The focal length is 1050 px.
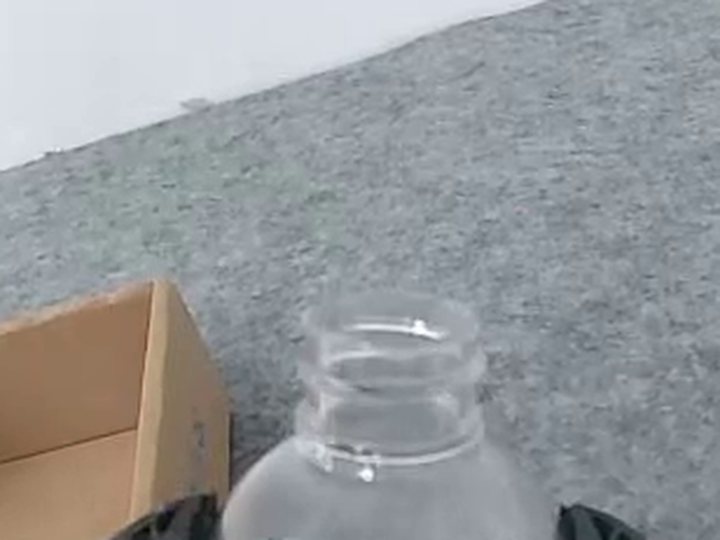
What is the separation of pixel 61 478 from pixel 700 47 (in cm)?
28.9

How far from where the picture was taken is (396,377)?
0.11m

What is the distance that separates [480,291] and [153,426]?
130 millimetres

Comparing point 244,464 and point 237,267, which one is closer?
point 244,464

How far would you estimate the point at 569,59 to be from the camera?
1.437ft

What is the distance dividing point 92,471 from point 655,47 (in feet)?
0.90

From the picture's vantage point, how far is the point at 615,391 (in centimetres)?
29.6

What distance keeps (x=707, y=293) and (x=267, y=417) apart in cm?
13.9

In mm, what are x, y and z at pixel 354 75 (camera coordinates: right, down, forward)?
(-2, -86, 474)

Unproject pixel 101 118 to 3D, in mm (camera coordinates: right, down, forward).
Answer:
(-116, -68, 484)

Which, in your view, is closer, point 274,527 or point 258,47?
point 274,527

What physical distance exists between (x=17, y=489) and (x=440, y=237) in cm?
16.1

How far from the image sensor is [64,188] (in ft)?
1.53

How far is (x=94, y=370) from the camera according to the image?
12.37 inches

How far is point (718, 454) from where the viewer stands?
270mm

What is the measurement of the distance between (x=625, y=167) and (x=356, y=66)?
15.5 centimetres

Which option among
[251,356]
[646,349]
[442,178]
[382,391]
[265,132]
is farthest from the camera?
[265,132]

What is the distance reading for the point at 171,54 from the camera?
1.548ft

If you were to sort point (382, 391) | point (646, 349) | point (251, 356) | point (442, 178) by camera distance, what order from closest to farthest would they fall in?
point (382, 391) < point (646, 349) < point (251, 356) < point (442, 178)

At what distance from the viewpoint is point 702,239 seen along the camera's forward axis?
1.097ft

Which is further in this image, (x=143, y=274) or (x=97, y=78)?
(x=97, y=78)

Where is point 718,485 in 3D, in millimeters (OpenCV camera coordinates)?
(91, 55, 263)

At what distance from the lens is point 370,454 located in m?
0.12
